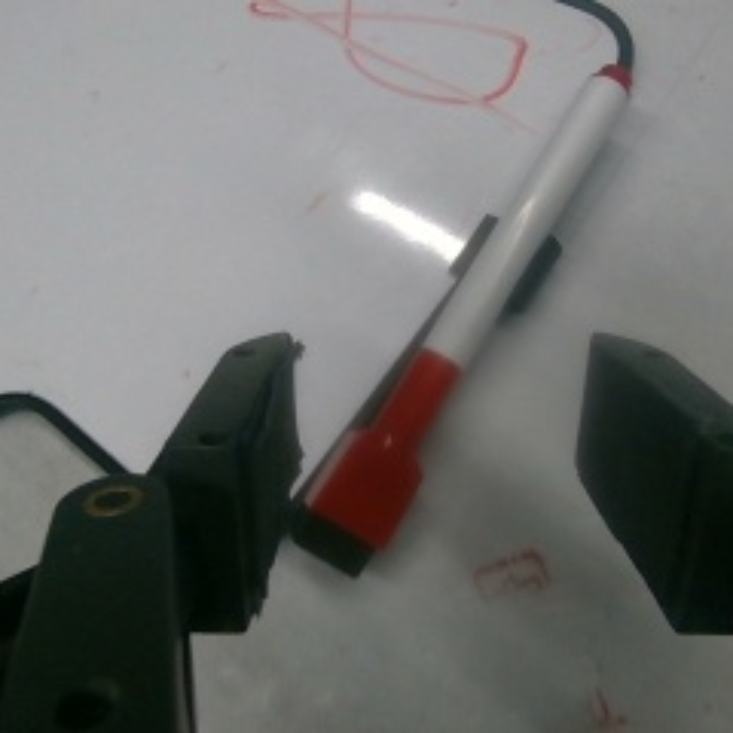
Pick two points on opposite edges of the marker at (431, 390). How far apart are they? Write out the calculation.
Actual span ≈ 12.2 cm
Edge pixels: (322, 554), (629, 94)
Apparent span = √((629 - 322)² + (554 - 94)²) = 553 px
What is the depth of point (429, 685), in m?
0.124
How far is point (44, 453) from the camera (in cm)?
15.6
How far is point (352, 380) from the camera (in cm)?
14.5
